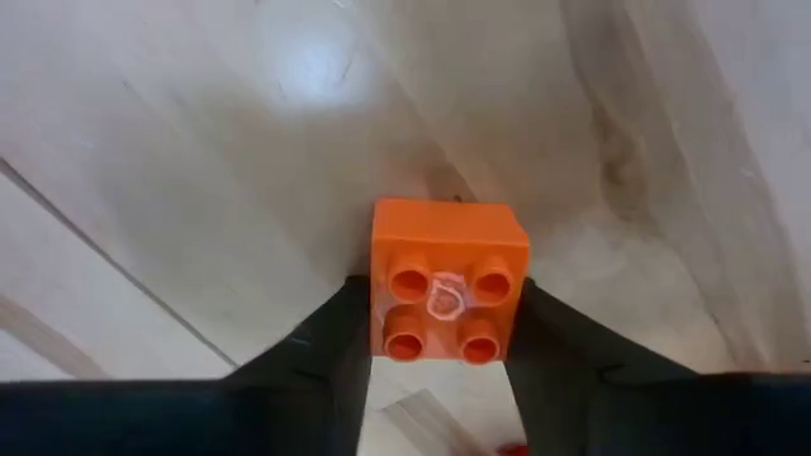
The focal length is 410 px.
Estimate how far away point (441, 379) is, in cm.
12.5
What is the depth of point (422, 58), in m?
0.085
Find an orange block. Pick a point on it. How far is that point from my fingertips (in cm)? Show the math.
Where the fingertips would meet: at (444, 295), depth ≈ 10.9 cm
Orange block: at (449, 246), depth ≈ 8.3 cm
Forward = object depth - fingertip depth = 8.3 - 10.9 = -2.6 cm
Right of the fingertips ≈ -0.1 cm
Down from the fingertips ≈ -1.4 cm
Distance = sqrt(forward^2 + right^2 + down^2) = sqrt((-2.6)^2 + (-0.1)^2 + (-1.4)^2) = 3.0 cm
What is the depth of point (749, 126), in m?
0.091
